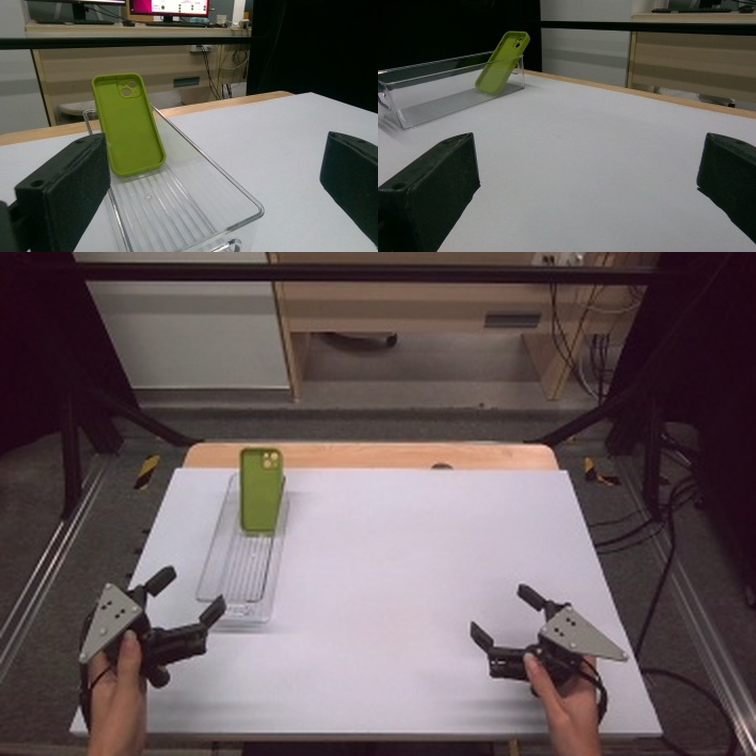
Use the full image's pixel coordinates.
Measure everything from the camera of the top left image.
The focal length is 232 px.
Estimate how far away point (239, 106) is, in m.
0.577
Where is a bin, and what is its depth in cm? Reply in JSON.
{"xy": [230, 187], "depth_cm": 20.4}
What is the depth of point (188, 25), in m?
1.676
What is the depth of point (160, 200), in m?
0.276
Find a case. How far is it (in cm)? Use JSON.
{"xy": [128, 125], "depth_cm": 33.3}
